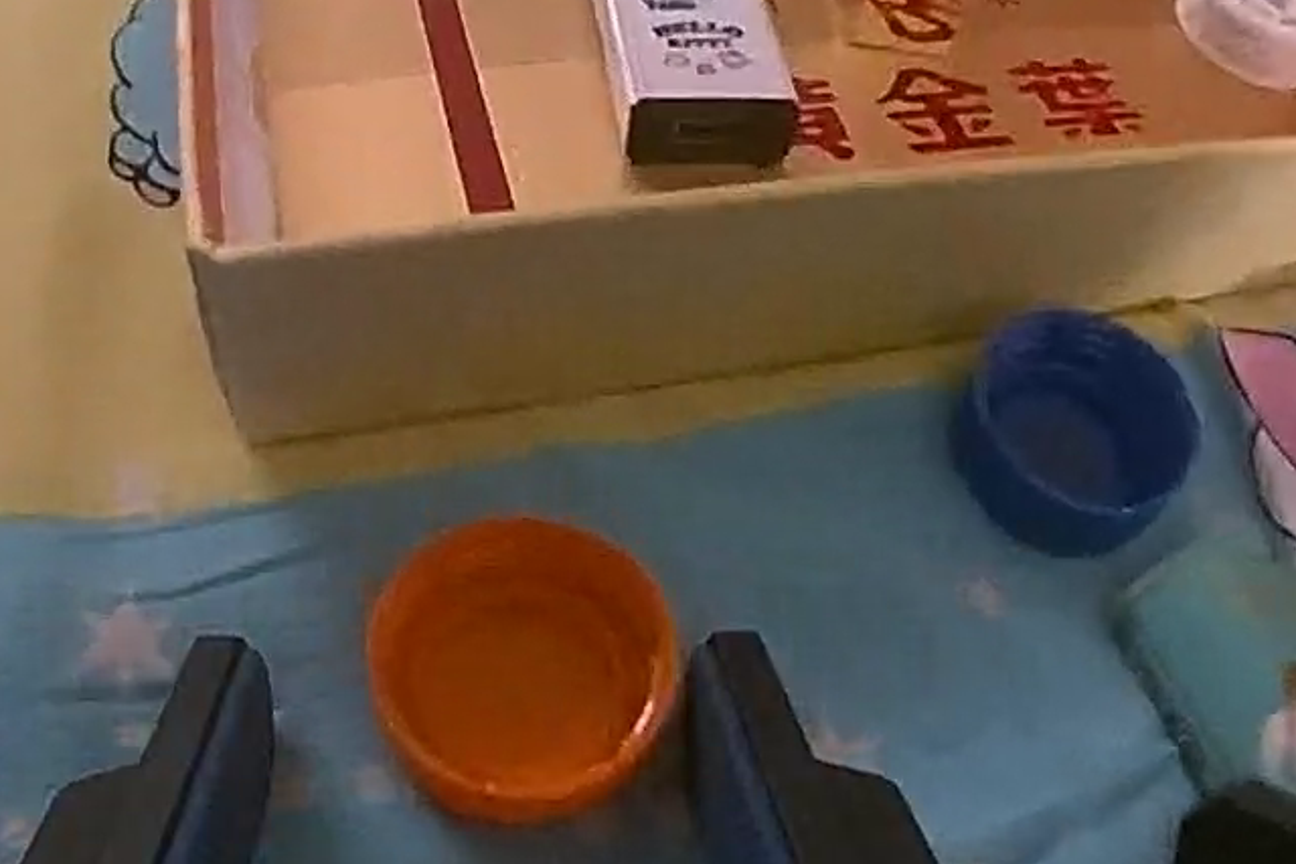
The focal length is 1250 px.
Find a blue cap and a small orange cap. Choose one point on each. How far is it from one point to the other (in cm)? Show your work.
Blue cap: at (1078, 417), depth ≈ 14.3 cm
Small orange cap: at (515, 646), depth ≈ 12.4 cm
Offset across the image ≈ 7.4 cm
Depth offset = 14.3 - 12.4 = 1.9 cm
Total distance = √(offset across the image² + depth offset²) = √(7.4² + 1.9²) = 7.6 cm
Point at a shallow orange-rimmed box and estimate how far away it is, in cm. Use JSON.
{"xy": [391, 253], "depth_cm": 12.4}
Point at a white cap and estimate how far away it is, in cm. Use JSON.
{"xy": [1246, 15], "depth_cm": 19.1}
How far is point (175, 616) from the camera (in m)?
0.13
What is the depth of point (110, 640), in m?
0.13
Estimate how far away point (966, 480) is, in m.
0.14
